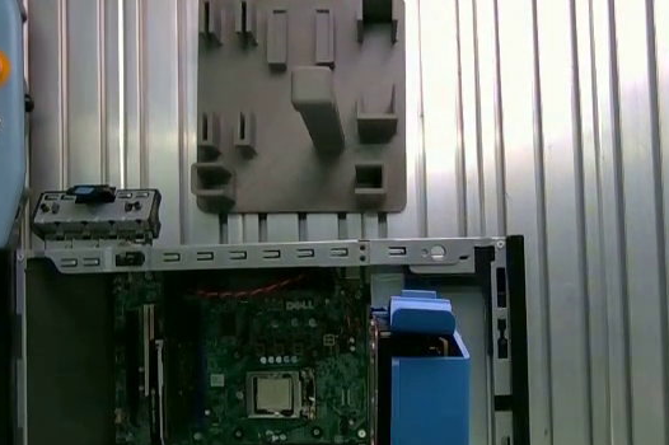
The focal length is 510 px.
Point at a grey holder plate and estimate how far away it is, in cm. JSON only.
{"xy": [302, 74], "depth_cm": 35.9}
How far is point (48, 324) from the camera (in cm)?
36.8
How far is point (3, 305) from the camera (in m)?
0.33
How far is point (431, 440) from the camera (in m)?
0.12
